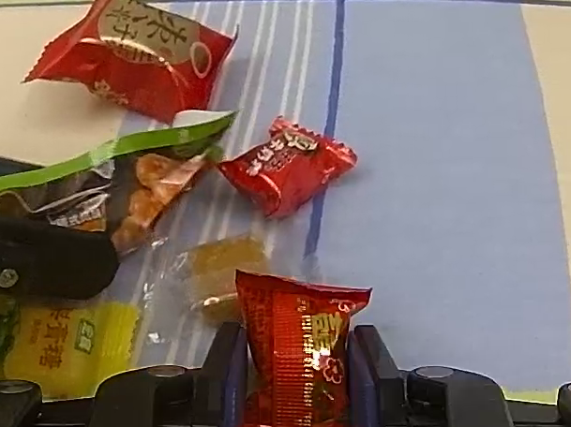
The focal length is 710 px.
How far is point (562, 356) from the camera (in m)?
0.174
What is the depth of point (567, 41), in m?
0.267
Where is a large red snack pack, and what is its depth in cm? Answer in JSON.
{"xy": [134, 60], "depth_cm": 22.9}
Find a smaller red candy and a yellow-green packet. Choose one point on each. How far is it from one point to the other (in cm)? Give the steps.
Smaller red candy: pixel (289, 168), depth ≈ 20.5 cm
Yellow-green packet: pixel (54, 336), depth ≈ 17.3 cm
Offset in the image plane ≈ 7.5 cm
Depth offset = 20.5 - 17.3 = 3.2 cm
Straight-line distance = sqrt(offset in the image plane^2 + depth offset^2) = sqrt(7.5^2 + 3.2^2) = 8.2 cm
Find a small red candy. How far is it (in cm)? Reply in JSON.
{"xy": [298, 369], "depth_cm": 13.7}
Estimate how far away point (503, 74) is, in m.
0.254
